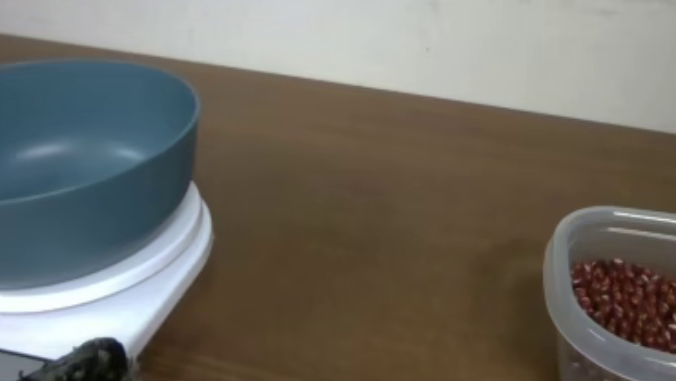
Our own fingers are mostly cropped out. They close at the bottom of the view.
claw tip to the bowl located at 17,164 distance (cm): 38
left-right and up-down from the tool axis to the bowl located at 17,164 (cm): left 26, down 9
